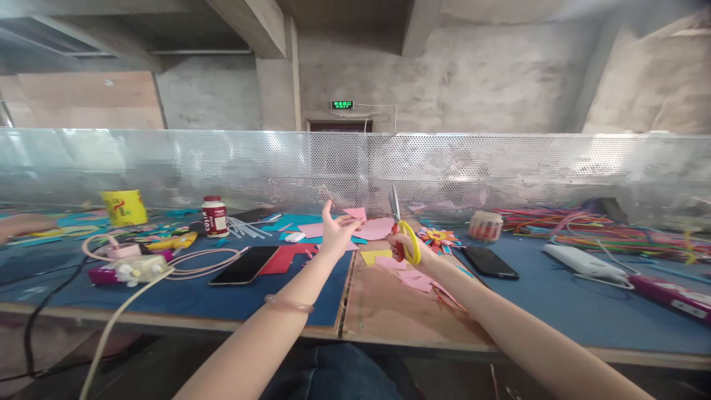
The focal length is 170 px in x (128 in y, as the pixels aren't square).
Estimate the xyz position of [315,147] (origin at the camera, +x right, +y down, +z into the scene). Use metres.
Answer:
(-0.206, -0.337, 0.845)

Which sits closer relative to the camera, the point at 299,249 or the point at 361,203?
the point at 299,249

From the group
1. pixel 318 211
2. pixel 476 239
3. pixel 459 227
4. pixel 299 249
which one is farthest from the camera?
pixel 318 211

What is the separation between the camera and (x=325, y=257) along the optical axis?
0.30 metres

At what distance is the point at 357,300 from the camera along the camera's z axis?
0.30 meters

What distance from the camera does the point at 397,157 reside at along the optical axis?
0.74 meters

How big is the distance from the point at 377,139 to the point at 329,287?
2.279 feet

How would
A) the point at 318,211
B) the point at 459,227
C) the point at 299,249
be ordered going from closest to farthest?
the point at 299,249
the point at 459,227
the point at 318,211

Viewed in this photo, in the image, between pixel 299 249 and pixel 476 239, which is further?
pixel 476 239

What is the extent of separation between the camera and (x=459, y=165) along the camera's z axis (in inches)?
28.89

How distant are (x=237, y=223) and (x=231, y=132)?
726mm

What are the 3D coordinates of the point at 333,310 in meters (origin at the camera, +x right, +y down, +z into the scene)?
(-0.038, 0.227, 0.269)

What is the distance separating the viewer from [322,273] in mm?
285

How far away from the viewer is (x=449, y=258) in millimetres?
461

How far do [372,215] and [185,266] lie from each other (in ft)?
2.09

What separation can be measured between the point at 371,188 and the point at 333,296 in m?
0.58

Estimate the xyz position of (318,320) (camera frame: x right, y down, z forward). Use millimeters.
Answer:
(-56, 227, 248)

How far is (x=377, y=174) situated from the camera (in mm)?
767

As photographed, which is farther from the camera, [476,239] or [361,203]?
[361,203]

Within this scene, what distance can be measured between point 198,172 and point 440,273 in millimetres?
1406

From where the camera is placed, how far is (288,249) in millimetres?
468

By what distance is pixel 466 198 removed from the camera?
80.8cm

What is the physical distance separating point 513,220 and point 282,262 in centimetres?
85.5
